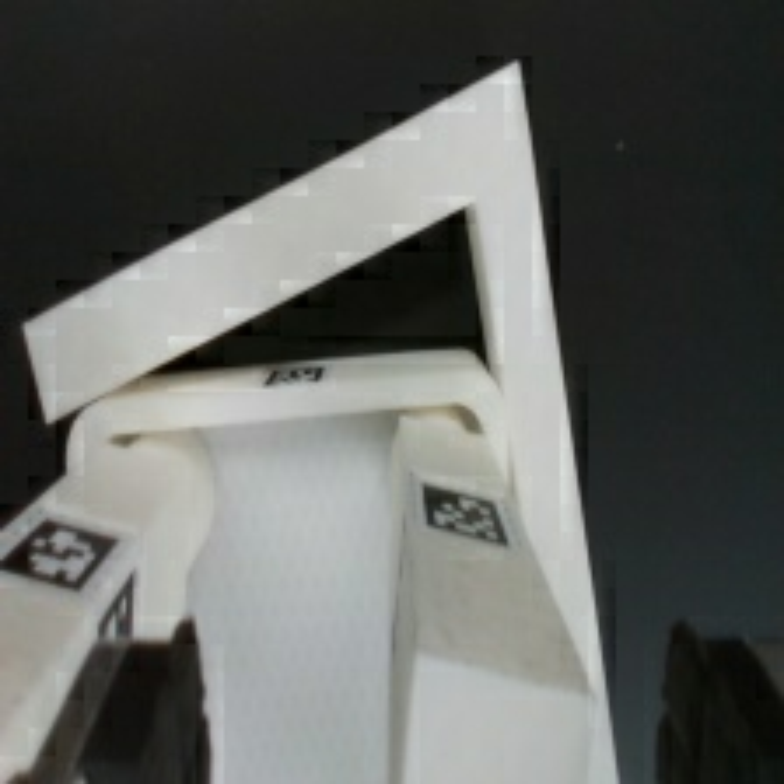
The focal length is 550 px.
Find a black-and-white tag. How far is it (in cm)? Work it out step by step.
Position in the image: (54, 554)
Opposite edges: (17, 543), (98, 565)
Size in the image = √((98 − 17)² + (565 − 543)²) = 84 px
True size ≈ 2.2 cm
Distance = focal length × true size ÷ size in the image = 550 × 2.2 ÷ 84 = 14.4 cm
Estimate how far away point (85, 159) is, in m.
0.21
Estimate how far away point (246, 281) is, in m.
0.18
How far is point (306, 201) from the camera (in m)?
0.18
